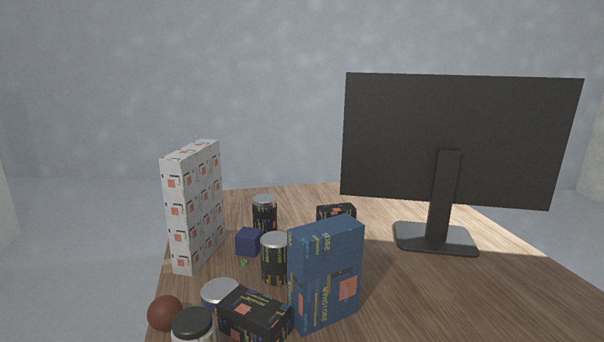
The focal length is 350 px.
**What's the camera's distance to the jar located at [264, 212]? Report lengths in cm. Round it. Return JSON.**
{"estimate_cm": 98}

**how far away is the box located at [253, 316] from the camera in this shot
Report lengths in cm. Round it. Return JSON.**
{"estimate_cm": 64}

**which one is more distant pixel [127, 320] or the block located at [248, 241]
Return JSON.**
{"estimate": "pixel [127, 320]"}

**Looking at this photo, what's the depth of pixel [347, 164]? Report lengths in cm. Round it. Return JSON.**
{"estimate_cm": 101}

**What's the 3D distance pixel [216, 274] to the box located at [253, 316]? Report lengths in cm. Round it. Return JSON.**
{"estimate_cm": 25}

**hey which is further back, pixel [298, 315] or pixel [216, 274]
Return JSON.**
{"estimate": "pixel [216, 274]"}

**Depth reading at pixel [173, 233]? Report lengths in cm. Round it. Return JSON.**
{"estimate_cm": 82}

